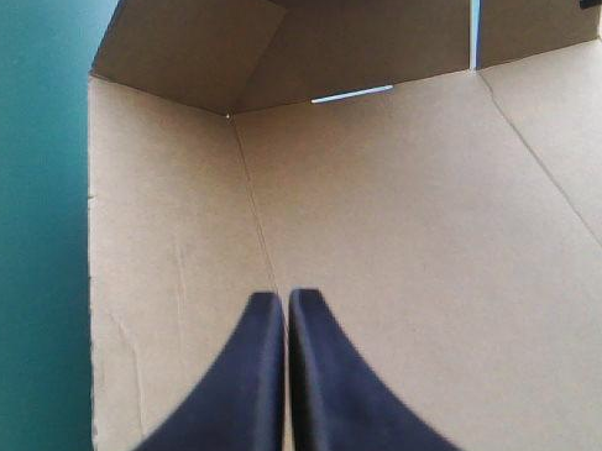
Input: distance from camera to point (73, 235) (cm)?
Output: It's 37.5 centimetres away.
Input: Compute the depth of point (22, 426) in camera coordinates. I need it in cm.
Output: About 28.5 centimetres from the camera.
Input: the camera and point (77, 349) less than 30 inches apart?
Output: yes
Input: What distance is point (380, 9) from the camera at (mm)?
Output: That's 352 millimetres.
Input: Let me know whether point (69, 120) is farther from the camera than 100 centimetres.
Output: no
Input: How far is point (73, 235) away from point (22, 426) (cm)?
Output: ~12.4 centimetres
